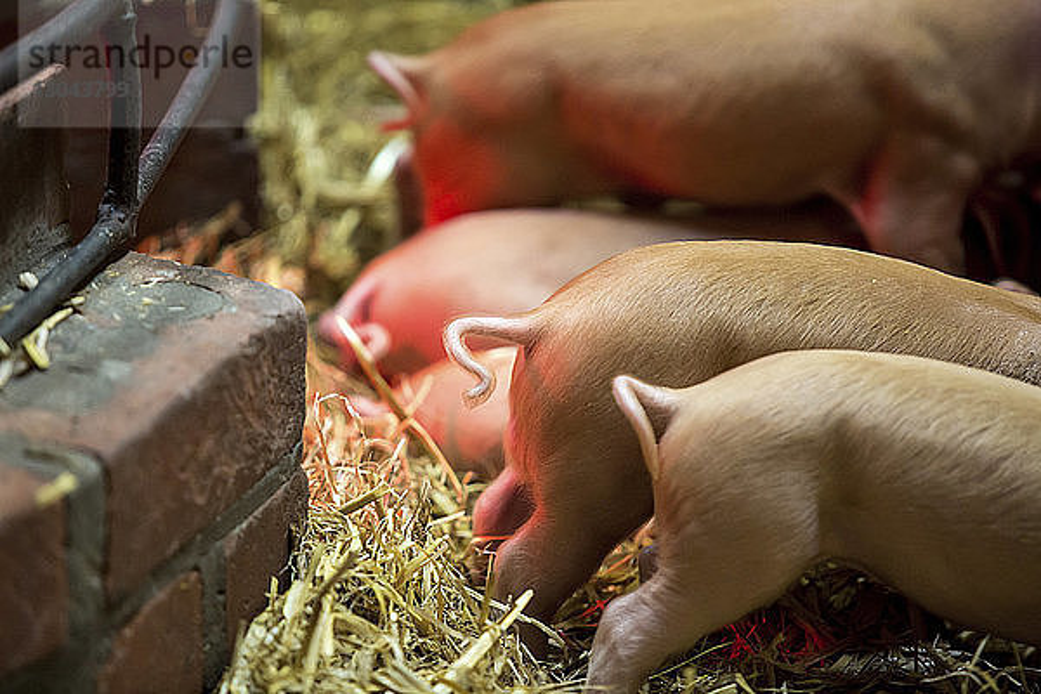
- the reddish piglet at column 516, row 268 distance to camera: 1.22 m
